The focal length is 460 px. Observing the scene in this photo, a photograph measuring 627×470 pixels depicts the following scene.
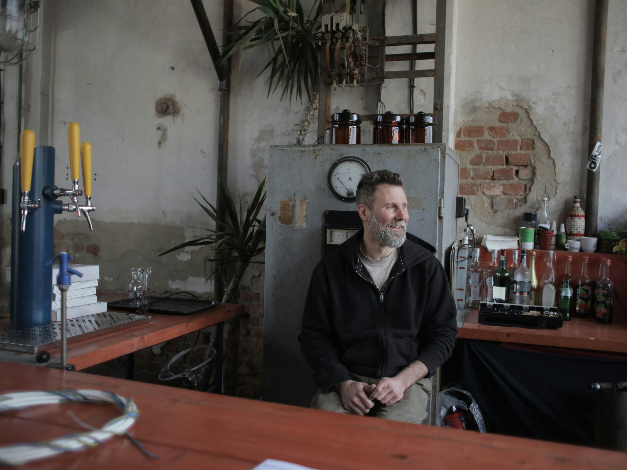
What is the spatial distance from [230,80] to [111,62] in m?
1.07

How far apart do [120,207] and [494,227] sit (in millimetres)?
2746

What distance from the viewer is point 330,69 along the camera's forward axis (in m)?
2.44

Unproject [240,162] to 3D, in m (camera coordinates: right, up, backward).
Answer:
(-0.52, 0.52, -3.33)

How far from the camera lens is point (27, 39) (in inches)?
114

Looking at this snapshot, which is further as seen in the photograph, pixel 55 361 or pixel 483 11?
pixel 483 11

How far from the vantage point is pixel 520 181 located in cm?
283

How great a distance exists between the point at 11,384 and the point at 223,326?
3.81 feet

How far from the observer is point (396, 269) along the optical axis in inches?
74.6

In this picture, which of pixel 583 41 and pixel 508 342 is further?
pixel 583 41

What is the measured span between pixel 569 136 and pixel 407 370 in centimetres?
188

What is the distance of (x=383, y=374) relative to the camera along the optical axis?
1.78 metres

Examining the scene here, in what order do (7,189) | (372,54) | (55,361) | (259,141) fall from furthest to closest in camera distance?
(7,189), (259,141), (372,54), (55,361)

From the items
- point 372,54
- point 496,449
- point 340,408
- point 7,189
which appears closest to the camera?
point 496,449

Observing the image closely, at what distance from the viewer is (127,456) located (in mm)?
804

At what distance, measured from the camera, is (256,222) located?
325cm

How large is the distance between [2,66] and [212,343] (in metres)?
3.20

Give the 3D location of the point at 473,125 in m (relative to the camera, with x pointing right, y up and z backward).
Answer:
(1.01, 0.69, -2.90)

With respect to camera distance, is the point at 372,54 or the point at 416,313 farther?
the point at 372,54

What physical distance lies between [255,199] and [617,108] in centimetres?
220

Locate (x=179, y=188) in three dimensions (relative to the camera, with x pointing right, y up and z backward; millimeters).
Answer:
(-996, 349, -3478)

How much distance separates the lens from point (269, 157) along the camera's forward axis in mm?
2281

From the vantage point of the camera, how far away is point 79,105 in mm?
3769
